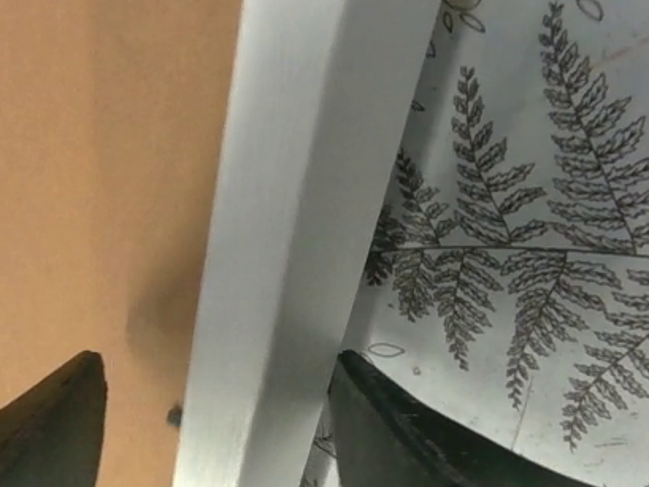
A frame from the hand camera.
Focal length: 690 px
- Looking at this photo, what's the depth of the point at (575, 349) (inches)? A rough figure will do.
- Looking through the camera, the point at (575, 349) is about 5 inches away.
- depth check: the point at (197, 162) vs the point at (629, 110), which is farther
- Comparing how far the point at (197, 162) and the point at (629, 110) are from the camera, the farther is the point at (197, 162).
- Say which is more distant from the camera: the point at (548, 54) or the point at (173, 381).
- Comparing the point at (548, 54) with the point at (173, 381), the object at greater depth is the point at (173, 381).
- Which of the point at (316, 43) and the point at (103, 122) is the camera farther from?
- For the point at (316, 43) versus the point at (103, 122), the deeper object is the point at (103, 122).
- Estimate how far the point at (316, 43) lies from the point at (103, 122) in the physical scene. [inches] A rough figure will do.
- The distance of the point at (103, 122) from the point at (316, 43) is about 3 inches.
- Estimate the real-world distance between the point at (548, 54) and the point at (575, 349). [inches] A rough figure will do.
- From the point at (548, 54) to the point at (575, 349) it is 2 inches.
